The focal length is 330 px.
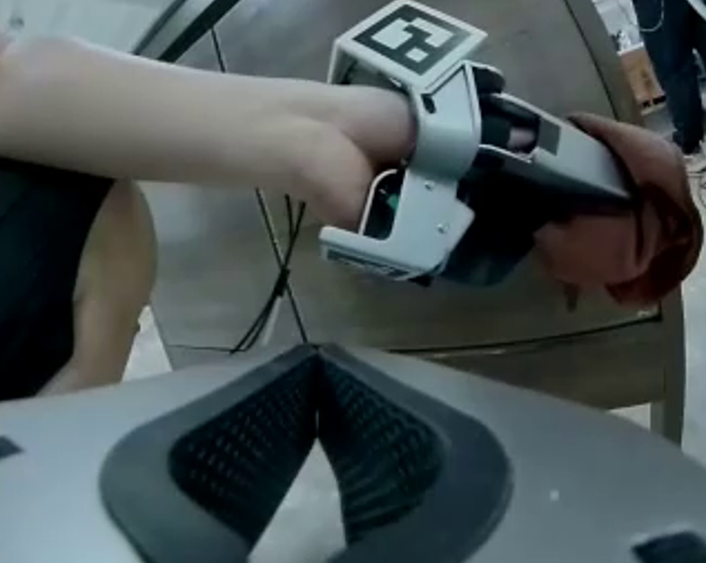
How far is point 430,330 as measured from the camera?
343mm

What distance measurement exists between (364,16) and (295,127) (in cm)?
21.0

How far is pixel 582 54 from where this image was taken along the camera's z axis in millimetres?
190

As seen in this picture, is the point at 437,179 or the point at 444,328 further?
the point at 444,328

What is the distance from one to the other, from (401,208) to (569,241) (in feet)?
0.317

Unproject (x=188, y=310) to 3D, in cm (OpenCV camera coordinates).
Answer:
(-28.2, 6.0, 55.7)

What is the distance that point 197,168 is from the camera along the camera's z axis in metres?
0.152

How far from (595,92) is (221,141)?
0.864 feet

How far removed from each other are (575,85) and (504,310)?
195 mm

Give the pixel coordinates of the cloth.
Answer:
[642, 219]

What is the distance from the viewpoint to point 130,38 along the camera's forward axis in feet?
8.554

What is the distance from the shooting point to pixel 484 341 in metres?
0.318

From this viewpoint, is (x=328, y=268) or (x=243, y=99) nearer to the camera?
(x=243, y=99)

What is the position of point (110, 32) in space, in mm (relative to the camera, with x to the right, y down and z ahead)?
(-2579, -2471, 2354)

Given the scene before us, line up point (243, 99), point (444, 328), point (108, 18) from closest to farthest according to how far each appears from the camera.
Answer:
point (243, 99) < point (444, 328) < point (108, 18)

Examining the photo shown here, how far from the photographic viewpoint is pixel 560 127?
0.148 meters

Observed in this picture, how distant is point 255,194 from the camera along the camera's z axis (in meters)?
0.400

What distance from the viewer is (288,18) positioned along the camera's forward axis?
11.39 inches
